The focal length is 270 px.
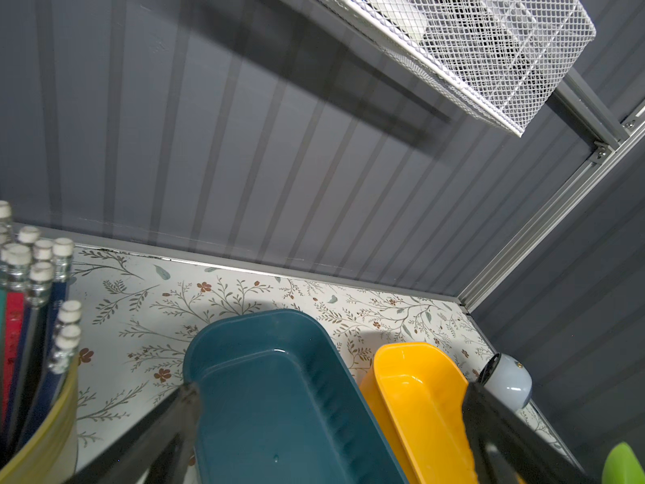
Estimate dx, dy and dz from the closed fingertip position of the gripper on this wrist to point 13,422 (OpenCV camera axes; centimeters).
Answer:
(-16.1, 3.6, 4.8)

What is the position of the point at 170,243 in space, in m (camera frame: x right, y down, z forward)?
(-0.243, 0.003, 0.441)

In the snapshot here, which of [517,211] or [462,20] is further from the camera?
[517,211]

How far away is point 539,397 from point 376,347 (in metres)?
0.435

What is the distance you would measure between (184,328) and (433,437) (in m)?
0.357

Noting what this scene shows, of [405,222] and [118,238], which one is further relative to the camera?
[405,222]

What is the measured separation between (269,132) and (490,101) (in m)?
0.267

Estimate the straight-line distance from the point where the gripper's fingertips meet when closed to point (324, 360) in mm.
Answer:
252

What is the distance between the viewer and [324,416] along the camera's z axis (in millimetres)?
323

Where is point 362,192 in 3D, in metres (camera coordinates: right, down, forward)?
(0.071, -0.080, 0.473)

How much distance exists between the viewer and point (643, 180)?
0.496 m

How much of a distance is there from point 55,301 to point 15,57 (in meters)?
0.300

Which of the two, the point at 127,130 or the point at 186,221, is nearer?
the point at 127,130

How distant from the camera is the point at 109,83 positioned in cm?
30.4

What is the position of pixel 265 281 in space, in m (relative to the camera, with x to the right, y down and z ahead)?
(-0.093, 0.062, 0.453)

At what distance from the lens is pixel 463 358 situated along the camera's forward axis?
0.535 meters

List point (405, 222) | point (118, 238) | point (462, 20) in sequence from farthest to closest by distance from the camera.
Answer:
point (405, 222)
point (118, 238)
point (462, 20)

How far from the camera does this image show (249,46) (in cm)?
31.4

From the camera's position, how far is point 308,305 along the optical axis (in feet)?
1.491

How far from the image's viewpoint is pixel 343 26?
0.324 m

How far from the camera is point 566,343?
1.832ft

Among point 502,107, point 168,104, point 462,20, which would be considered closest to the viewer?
point 462,20

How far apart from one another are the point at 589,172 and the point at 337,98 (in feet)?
1.876

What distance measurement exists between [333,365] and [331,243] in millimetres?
244

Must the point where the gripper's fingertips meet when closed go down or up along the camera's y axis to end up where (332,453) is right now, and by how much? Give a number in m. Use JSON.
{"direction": "down", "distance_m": 0.168}

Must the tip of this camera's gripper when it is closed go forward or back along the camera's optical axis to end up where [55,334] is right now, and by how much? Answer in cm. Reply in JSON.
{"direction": "forward", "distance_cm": 1.8}

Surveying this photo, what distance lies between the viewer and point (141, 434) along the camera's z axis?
0.232 feet
